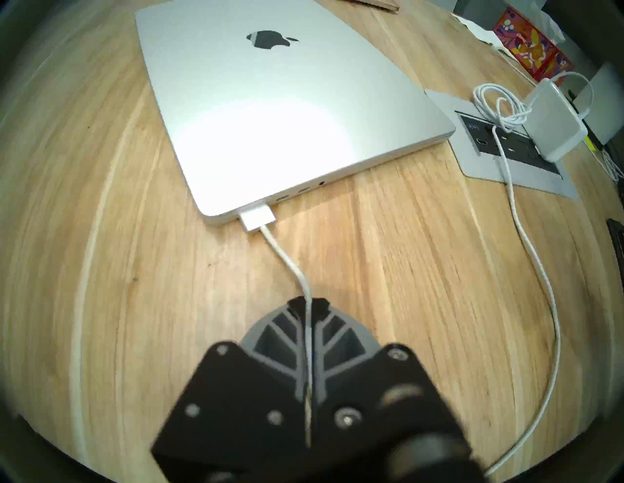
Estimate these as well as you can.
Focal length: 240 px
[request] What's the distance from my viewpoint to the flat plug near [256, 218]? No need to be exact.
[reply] About 13 cm.
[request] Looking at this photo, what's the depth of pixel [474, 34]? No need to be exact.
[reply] About 43 cm.
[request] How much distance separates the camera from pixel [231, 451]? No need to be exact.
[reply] About 4 cm.
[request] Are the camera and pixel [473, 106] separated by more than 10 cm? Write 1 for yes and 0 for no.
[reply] 1
